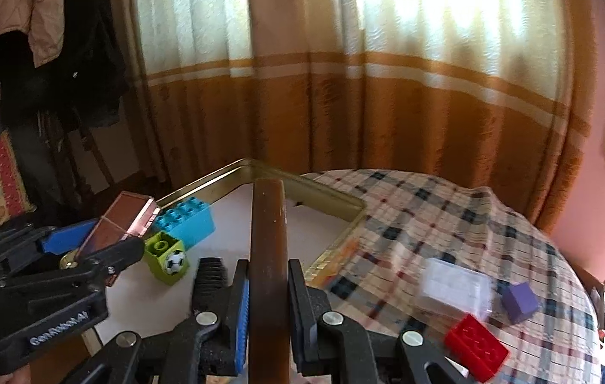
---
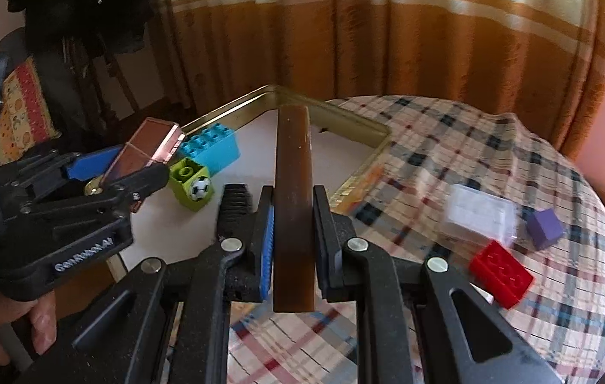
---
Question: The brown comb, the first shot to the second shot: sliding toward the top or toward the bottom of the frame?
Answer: toward the top

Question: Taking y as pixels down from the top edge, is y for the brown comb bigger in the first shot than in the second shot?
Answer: yes

